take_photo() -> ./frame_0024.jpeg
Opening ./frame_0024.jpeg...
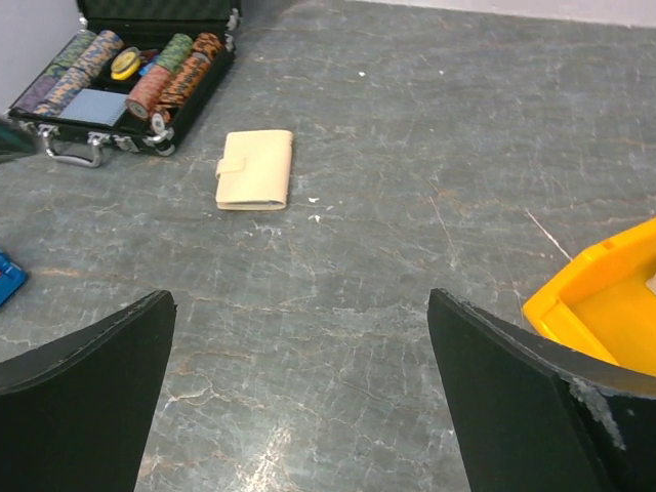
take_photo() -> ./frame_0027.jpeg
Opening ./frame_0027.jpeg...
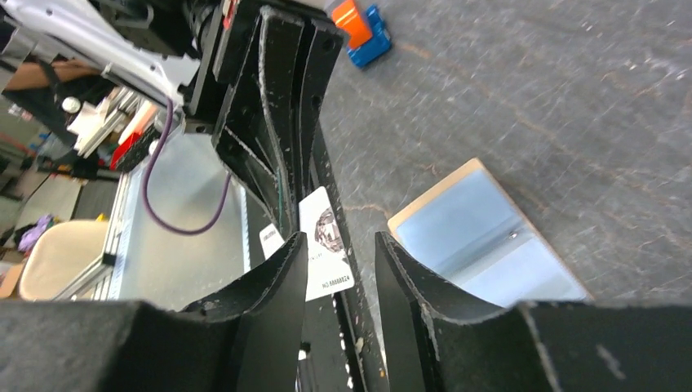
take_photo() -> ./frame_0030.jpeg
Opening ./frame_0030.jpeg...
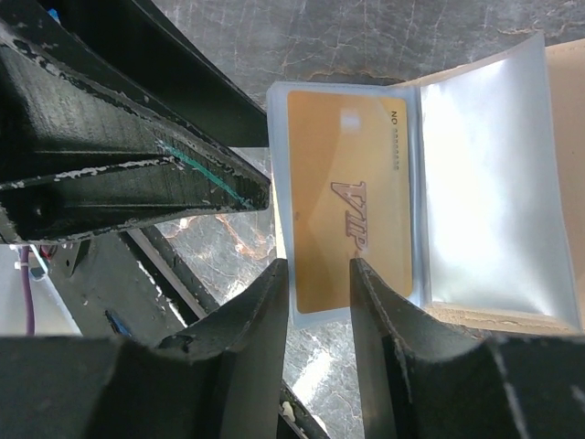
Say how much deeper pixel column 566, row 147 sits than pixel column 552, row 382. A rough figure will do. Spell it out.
ten centimetres

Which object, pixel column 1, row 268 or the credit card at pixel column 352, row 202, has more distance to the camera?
pixel column 1, row 268

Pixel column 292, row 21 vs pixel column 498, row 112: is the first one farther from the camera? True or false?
true

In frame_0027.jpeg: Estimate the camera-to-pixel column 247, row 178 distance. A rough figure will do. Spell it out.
twenty-two centimetres

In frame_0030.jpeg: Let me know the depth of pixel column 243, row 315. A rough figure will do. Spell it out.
nine centimetres

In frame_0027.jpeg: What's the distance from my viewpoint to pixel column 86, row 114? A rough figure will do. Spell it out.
one hundred twenty-two centimetres

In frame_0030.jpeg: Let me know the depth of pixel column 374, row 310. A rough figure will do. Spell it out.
nine centimetres

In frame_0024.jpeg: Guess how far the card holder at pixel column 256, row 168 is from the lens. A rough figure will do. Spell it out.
forty-nine centimetres

